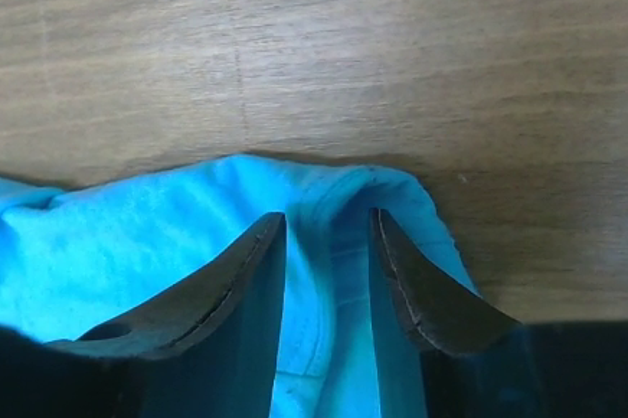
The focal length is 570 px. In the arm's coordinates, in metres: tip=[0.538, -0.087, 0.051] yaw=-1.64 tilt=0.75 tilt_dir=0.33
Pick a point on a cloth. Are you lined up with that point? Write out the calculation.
Cloth: at (46, 261)
Going straight down, the gripper lands at: (333, 217)
Offset right in the picture: about -0.105 m
Offset up in the picture: about -0.025 m
Picture right, in the arm's axes = (cos(yaw), sin(yaw)) = (cos(-1.64), sin(-1.64)) = (-0.069, -0.998)
Picture up, in the arm's axes = (-sin(yaw), cos(yaw)) = (0.998, -0.069)
Move = offset right * picture right + offset up * picture up = -0.105 * (-0.069, -0.998) + (-0.025) * (0.998, -0.069) = (-0.018, 0.107) m
Goal = tip + move = (0.538, -0.087) + (-0.018, 0.107) = (0.520, 0.020) m
Length of the move = sqrt((-0.018)^2 + 0.107^2) = 0.109 m
Lined up (within 0.02 m)? 0.109 >= 0.02, so no
